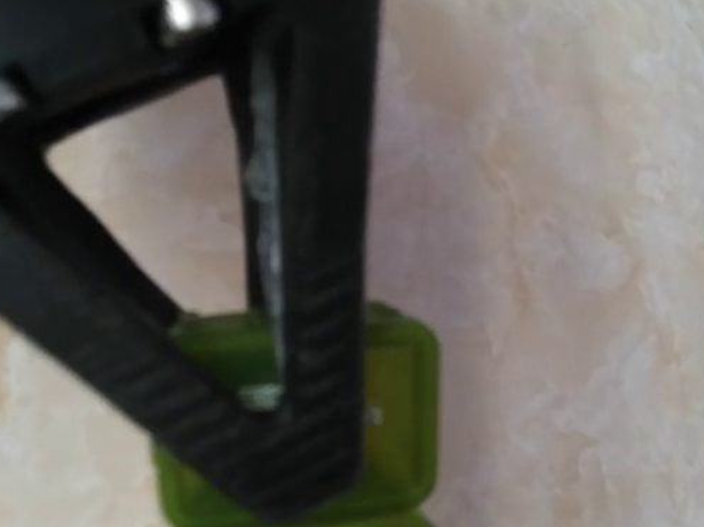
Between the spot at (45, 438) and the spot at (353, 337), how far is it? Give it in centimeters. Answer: 13.5
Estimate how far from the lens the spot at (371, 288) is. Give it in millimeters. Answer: 235
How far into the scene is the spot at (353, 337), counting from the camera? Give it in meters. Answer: 0.087
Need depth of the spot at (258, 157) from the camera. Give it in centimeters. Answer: 8.8
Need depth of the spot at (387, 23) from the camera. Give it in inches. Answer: 10.5
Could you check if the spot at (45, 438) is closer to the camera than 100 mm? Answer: no
